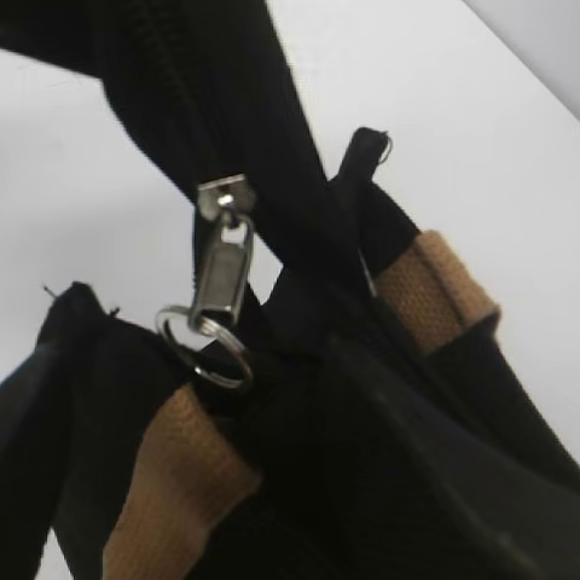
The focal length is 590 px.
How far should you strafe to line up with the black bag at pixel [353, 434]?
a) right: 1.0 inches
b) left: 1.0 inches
a
